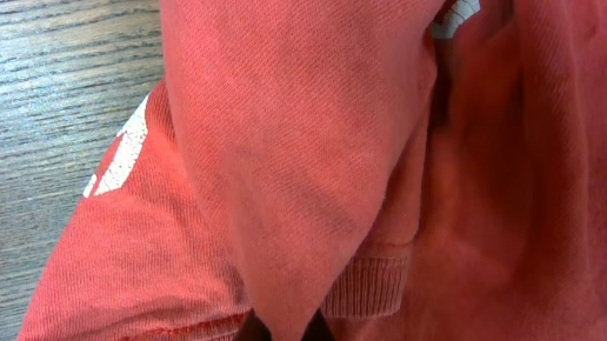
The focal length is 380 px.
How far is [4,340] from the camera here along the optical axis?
126mm

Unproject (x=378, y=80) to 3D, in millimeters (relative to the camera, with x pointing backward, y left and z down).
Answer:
(-84, -16, -19)

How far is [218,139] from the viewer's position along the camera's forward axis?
0.086 m

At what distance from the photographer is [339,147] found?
0.273 feet

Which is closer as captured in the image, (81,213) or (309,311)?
(309,311)

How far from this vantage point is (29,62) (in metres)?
0.107

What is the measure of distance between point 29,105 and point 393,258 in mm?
115

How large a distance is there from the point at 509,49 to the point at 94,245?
12.4cm

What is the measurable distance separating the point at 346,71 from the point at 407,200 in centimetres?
4.2

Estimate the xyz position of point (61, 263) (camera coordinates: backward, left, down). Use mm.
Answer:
(-105, 69, 27)

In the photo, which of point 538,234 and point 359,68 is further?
point 538,234

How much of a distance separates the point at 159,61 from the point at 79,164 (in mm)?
41

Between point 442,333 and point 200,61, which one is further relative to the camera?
point 442,333

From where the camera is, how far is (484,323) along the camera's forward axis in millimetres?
109

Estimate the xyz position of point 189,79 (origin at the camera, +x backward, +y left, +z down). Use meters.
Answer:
(-0.085, 0.026, -0.021)

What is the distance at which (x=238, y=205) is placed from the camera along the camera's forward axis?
0.287 ft

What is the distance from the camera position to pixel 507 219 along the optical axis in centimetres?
10.7

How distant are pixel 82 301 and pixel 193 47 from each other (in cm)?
7.6

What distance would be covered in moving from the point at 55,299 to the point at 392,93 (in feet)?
0.347

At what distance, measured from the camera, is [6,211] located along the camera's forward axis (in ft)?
0.380

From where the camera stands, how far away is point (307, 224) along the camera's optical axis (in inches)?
3.29
